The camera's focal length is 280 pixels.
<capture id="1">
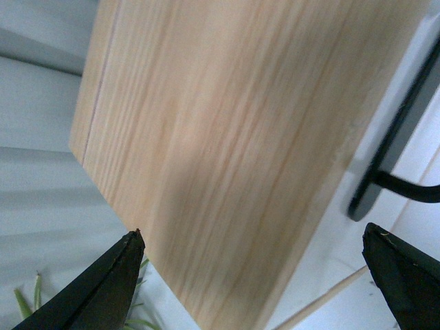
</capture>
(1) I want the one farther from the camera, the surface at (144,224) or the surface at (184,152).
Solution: the surface at (144,224)
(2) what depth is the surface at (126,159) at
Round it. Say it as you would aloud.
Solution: nineteen centimetres
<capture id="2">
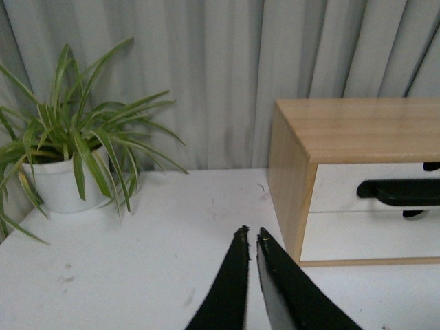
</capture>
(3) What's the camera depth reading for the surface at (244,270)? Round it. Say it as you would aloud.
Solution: eight centimetres
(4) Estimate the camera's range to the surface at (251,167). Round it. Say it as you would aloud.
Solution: seventy-two centimetres
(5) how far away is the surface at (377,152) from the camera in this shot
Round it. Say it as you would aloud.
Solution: thirty-five centimetres
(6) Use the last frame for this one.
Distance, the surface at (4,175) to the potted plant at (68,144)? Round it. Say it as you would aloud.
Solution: fourteen centimetres
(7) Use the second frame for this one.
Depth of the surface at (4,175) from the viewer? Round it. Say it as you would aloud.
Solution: fifty-two centimetres
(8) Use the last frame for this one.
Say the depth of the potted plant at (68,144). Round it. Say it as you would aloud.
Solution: fifty-three centimetres
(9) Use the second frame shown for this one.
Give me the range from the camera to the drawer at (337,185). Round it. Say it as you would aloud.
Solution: thirty-six centimetres
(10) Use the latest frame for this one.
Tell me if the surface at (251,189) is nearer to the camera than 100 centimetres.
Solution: yes
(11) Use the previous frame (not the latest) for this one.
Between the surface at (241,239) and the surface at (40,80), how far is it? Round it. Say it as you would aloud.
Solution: twenty-eight centimetres
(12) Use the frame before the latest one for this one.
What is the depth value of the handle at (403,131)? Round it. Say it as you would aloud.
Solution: eleven centimetres
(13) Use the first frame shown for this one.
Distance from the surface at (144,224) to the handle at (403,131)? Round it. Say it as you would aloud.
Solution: fourteen centimetres
